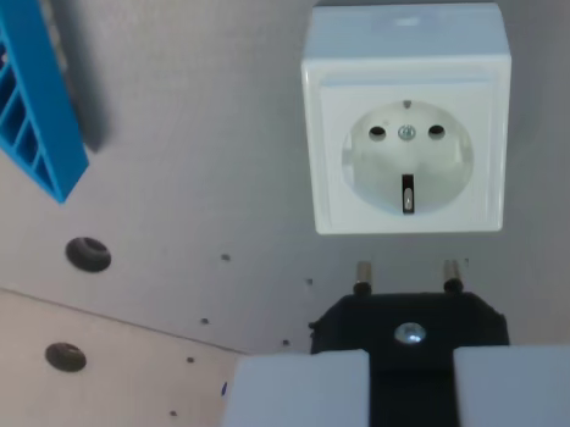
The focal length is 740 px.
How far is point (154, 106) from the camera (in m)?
0.270
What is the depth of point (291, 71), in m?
0.262
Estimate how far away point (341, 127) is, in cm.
22.0
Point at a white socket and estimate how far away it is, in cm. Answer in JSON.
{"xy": [408, 82], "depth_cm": 21.3}
